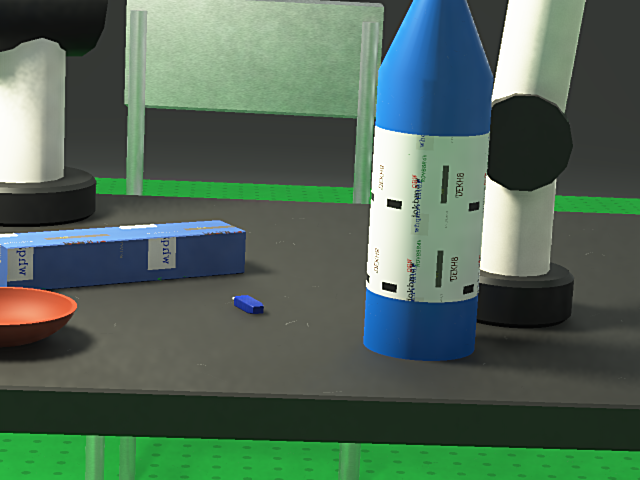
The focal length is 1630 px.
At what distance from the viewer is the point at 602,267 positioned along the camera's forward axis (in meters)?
1.385

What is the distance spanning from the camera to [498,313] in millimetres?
1167

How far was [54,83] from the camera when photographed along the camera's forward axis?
4.756 feet

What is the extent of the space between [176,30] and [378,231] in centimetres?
164.6

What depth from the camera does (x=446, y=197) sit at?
3.457 ft

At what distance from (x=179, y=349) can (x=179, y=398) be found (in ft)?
0.306

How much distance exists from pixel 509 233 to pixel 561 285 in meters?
0.053

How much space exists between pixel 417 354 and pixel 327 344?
66 millimetres

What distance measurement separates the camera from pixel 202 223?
1.312m

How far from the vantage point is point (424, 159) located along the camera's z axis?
104.8 cm

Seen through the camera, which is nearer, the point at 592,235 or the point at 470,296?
the point at 470,296

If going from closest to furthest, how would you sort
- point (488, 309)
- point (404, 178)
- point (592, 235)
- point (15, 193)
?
point (404, 178), point (488, 309), point (15, 193), point (592, 235)

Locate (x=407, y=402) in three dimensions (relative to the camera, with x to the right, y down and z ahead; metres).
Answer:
(0.053, 0.099, 0.992)

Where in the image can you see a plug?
(248, 304)

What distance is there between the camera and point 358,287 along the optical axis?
127.0cm

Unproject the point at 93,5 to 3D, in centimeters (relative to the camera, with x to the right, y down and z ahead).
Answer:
(-20.1, -20.8, 144.1)

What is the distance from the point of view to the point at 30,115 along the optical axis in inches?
56.66

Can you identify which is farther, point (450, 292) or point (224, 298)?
point (224, 298)
